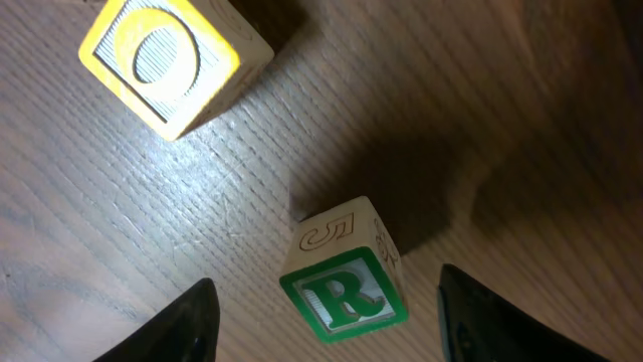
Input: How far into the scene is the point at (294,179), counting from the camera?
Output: About 0.115 metres
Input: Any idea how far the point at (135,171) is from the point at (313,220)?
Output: About 0.070 metres
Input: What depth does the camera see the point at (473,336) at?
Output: About 0.075 metres
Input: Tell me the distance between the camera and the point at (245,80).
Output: About 0.092 metres
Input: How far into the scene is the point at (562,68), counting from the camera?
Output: About 0.092 metres
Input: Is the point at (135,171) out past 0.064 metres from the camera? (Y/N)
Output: Y
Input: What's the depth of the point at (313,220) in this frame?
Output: About 0.116 metres
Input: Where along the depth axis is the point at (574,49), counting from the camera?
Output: About 0.089 metres
